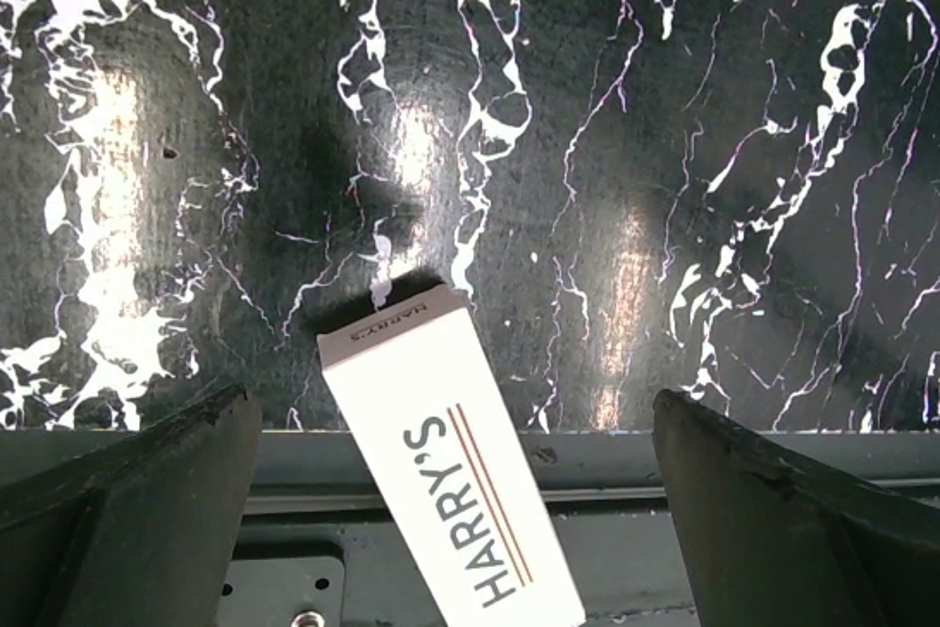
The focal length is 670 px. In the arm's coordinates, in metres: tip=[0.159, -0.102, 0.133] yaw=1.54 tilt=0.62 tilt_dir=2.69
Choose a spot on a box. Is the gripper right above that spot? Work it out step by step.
Box: pixel (407, 371)
Going straight down, the gripper lands at: (375, 272)
Offset right in the image ≈ 0.005 m
Offset up in the image ≈ -0.029 m
Image right, in the arm's axes = (cos(yaw), sin(yaw)) = (cos(1.54), sin(1.54)) = (0.031, 1.000)
Image up, in the arm's axes = (-sin(yaw), cos(yaw)) = (-1.000, 0.031)
Move = offset right * image right + offset up * image up = 0.005 * (0.031, 1.000) + (-0.029) * (-1.000, 0.031) = (0.029, 0.004) m
New position = tip + move = (0.159, -0.102) + (0.029, 0.004) = (0.188, -0.098) m
Distance to move = sqrt(0.029^2 + 0.004^2) = 0.029 m
Lined up (within 0.02 m)? 0.029 >= 0.02, so no
